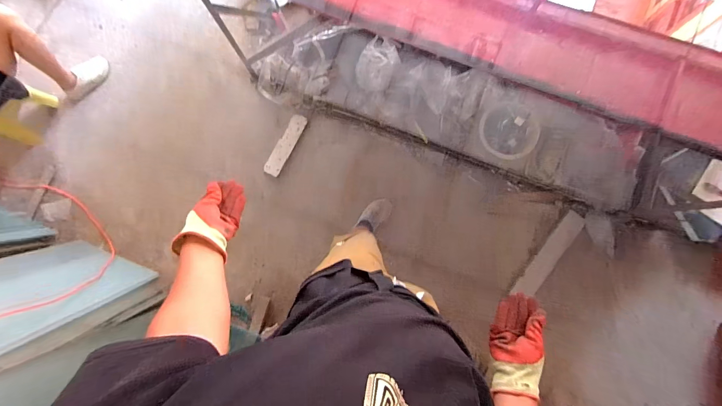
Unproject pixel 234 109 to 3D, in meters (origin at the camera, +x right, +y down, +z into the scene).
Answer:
(-0.651, -0.482, 1.590)

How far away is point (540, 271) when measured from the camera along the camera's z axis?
1661mm

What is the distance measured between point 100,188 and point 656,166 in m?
2.625

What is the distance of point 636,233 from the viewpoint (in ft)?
5.145

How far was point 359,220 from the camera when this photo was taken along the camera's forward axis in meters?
1.484

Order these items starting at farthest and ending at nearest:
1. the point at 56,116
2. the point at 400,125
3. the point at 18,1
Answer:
the point at 18,1 > the point at 56,116 > the point at 400,125

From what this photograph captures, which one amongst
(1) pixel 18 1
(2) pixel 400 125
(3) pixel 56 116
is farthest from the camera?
(1) pixel 18 1

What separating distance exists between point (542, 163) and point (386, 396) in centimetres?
150.2

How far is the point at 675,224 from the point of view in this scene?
143.1 cm

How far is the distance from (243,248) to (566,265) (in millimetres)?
1617

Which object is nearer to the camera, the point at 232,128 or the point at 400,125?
the point at 400,125

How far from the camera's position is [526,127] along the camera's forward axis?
1.288 metres

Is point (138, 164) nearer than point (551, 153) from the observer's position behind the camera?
No

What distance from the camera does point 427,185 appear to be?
5.390 ft

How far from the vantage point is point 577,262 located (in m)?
1.508

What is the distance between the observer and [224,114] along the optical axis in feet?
5.218

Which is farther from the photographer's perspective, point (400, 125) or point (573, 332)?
point (573, 332)

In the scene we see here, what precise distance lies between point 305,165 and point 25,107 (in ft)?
4.215

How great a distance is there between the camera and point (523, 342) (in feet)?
2.058

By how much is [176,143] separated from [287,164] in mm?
597

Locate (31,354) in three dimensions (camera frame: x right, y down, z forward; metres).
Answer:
(-1.095, 0.504, 1.024)

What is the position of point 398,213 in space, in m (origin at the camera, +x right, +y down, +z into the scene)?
(0.209, 0.057, 1.735)

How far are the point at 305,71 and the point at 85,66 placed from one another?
109.7 cm
